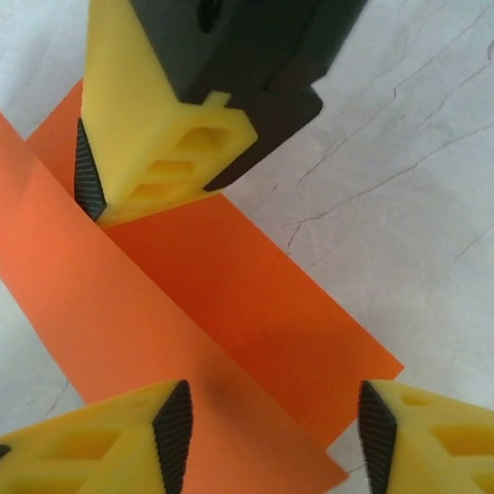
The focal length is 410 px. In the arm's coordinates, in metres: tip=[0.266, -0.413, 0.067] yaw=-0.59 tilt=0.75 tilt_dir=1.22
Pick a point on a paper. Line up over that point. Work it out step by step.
Paper: pixel (257, 298)
Going straight down, the gripper lands at: (279, 399)
Error right in the picture ≈ -0.016 m
Error up in the picture ≈ 0.030 m
Picture right, in the arm's axes = (cos(yaw), sin(yaw)) = (cos(-0.59), sin(-0.59)) = (0.831, -0.556)
Picture up, in the arm's axes = (-sin(yaw), cos(yaw)) = (0.556, 0.831)
Move = error right · picture right + error up · picture up = -0.016 · (0.831, -0.556) + 0.030 · (0.556, 0.831) = (0.003, 0.034) m
Target = tip + move = (0.266, -0.413) + (0.003, 0.034) = (0.269, -0.379) m
Length of the move = √(0.003² + 0.034²) = 0.034 m
Lined up before moving (within 0.02 m)? 0.034 ≥ 0.02, so no
